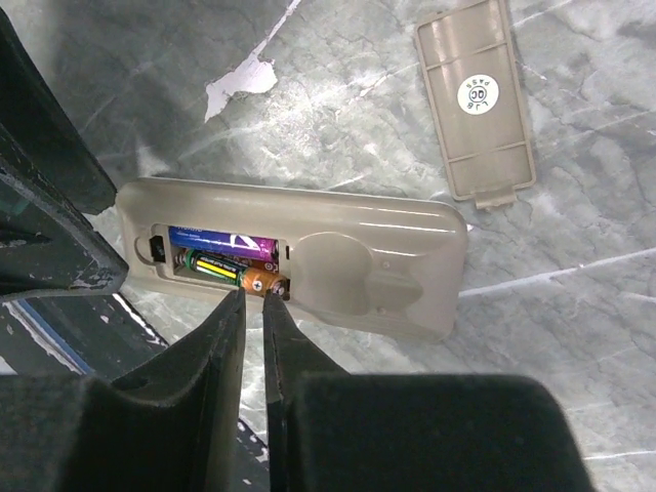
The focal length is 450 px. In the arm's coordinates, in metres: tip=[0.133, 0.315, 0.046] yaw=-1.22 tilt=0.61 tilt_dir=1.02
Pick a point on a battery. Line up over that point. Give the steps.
Battery: at (257, 248)
Where the gripper would land: (268, 283)
Gap right in the picture ≈ -0.005 m
Gap up in the picture ≈ 0.012 m
Picture right, in the arm's axes = (cos(yaw), sin(yaw)) = (cos(-1.22), sin(-1.22)) = (0.344, -0.939)
Picture up, in the arm's axes = (-sin(yaw), cos(yaw)) = (0.939, 0.344)
Move = gap right · picture right + gap up · picture up = -0.005 · (0.344, -0.939) + 0.012 · (0.939, 0.344) = (0.010, 0.009) m
Target = tip + move = (0.133, 0.315) + (0.010, 0.009) = (0.143, 0.324) m
Length of the move = √(0.010² + 0.009²) = 0.013 m
Already lined up (within 0.02 m)? 0.013 < 0.02, so yes
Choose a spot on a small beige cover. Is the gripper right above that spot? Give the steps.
Small beige cover: at (462, 38)
Where the gripper would land: (268, 283)
Gap right in the picture ≈ 0.052 m
Gap up in the picture ≈ 0.080 m
Picture right, in the arm's axes = (cos(yaw), sin(yaw)) = (cos(-1.22), sin(-1.22)) = (0.344, -0.939)
Picture up, in the arm's axes = (-sin(yaw), cos(yaw)) = (0.939, 0.344)
Move = gap right · picture right + gap up · picture up = 0.052 · (0.344, -0.939) + 0.080 · (0.939, 0.344) = (0.093, -0.021) m
Target = tip + move = (0.133, 0.315) + (0.093, -0.021) = (0.226, 0.294) m
Length of the move = √(0.093² + (-0.021)²) = 0.095 m
Lined up (within 0.02 m)? 0.095 ≥ 0.02, so no
